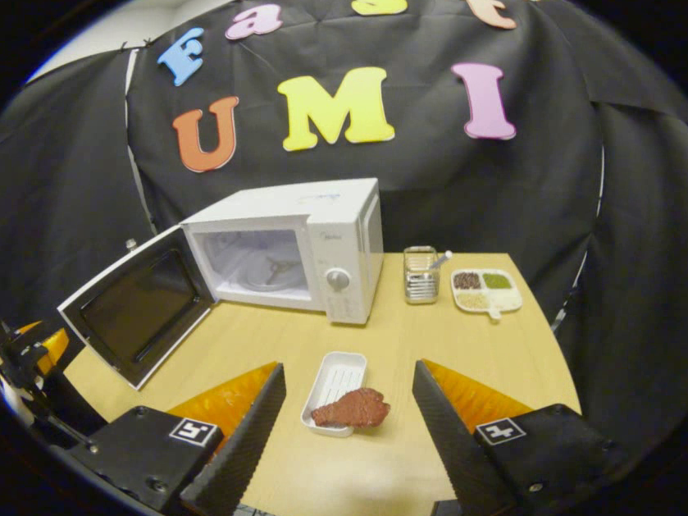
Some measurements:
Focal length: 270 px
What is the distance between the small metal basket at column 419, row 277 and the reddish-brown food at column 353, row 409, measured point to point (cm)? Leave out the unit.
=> 34
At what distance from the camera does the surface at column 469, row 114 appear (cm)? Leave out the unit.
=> 59
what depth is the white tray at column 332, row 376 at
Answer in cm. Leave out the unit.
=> 36
